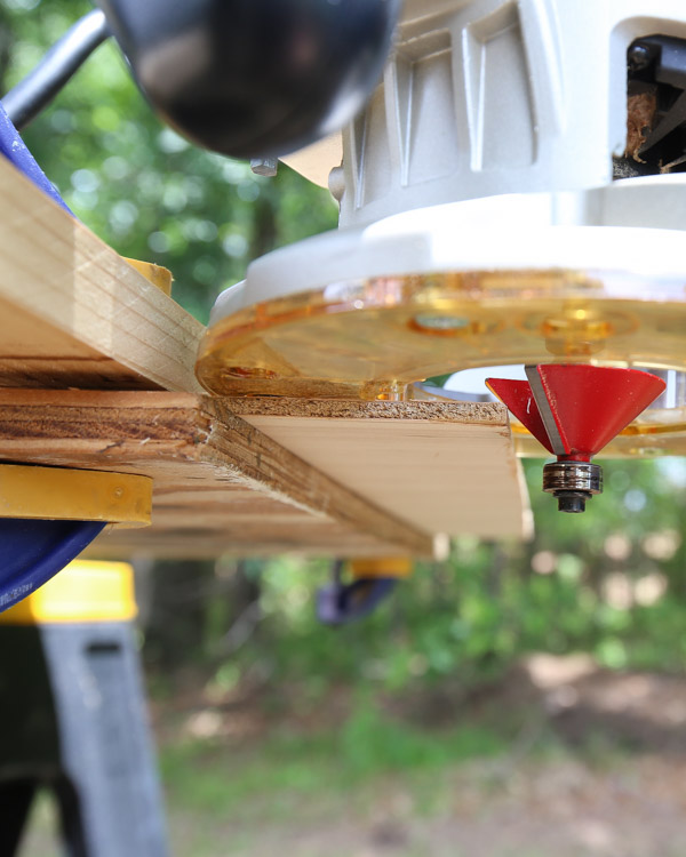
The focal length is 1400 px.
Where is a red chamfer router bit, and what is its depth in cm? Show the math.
Pixel: (575, 418)
Edges: (543, 489), (605, 368)
Span in pixels = √((605 - 543)² + (489 - 368)²) = 136 px
Actual span ≈ 2.9 cm
Depth = focal length · actual span / span in pixels = 1400 · 2.9 / 136 = 29.9 cm
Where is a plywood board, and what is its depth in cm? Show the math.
Pixel: (409, 457)
Edges: (231, 402), (526, 496)
Span in pixels = √((526 - 231)² + (496 - 402)²) = 310 px
Actual span ≈ 7.6 cm
Depth = focal length · actual span / span in pixels = 1400 · 7.6 / 310 = 34.3 cm
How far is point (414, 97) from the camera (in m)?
0.289
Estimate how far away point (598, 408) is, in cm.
29.3
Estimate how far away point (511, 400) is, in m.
0.307
